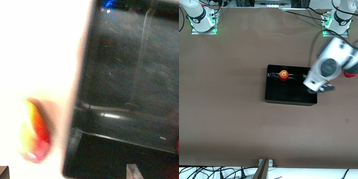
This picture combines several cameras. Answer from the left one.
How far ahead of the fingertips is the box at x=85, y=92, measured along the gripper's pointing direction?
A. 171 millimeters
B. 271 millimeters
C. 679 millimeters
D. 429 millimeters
A

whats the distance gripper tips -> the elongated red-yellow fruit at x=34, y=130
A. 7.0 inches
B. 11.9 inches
A

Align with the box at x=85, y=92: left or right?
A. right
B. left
A

